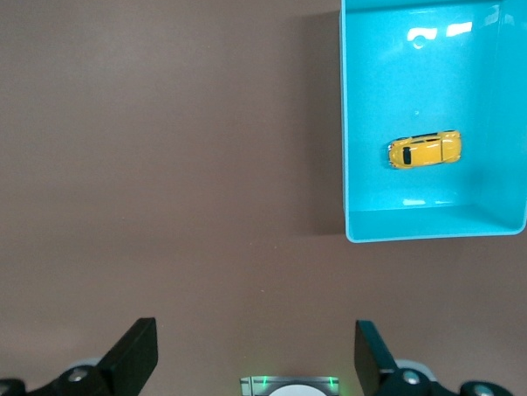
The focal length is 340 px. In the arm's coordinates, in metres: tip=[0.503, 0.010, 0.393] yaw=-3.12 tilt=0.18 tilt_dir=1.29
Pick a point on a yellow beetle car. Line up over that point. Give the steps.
Yellow beetle car: pixel (439, 147)
Spot straight below the gripper: (284, 173)
Offset right in the image ≈ 0.224 m
Offset up in the image ≈ 0.045 m
Image right, in the arm's axes = (cos(yaw), sin(yaw)) = (cos(-3.12), sin(-3.12)) = (-1.000, -0.022)
Image up, in the arm's axes = (-sin(yaw), cos(yaw)) = (0.022, -1.000)
Move = offset right * image right + offset up * image up = 0.224 * (-1.000, -0.022) + 0.045 * (0.022, -1.000) = (-0.223, -0.050) m
New position = tip + move = (0.503, 0.010) + (-0.223, -0.050) = (0.280, -0.040) m
Length of the move = sqrt((-0.223)^2 + (-0.050)^2) = 0.229 m
Lined up before moving (within 0.02 m)? 0.229 >= 0.02, so no
